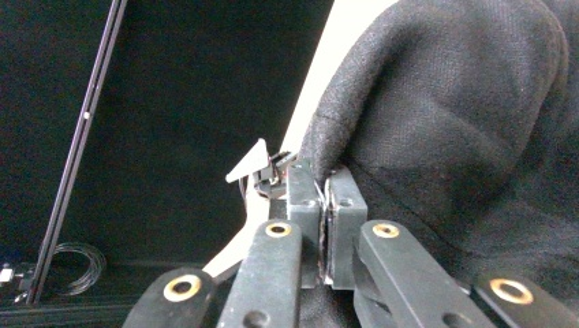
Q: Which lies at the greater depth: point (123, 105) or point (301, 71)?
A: Point (301, 71).
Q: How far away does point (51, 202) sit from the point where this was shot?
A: 1.054 meters.
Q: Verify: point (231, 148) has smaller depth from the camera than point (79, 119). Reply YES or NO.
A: NO.
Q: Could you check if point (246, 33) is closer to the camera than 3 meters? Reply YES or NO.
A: YES.
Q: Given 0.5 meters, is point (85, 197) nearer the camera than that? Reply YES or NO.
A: NO.
